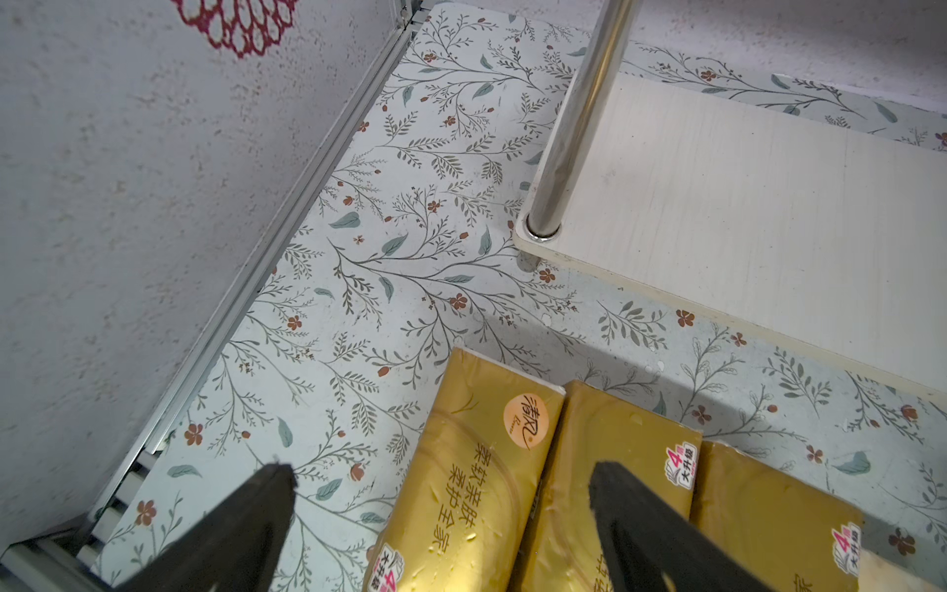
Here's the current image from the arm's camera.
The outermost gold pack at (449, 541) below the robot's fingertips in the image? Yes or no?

yes

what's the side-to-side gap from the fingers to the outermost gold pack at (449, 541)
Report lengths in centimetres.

left: 0.1 centimetres

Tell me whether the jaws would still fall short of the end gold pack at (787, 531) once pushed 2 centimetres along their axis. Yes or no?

yes

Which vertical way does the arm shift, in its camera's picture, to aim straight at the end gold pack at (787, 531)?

down

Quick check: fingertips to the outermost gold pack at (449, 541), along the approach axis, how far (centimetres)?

4.8 centimetres

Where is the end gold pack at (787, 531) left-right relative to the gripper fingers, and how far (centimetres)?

right: 18.9 centimetres

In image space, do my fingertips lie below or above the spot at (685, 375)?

below

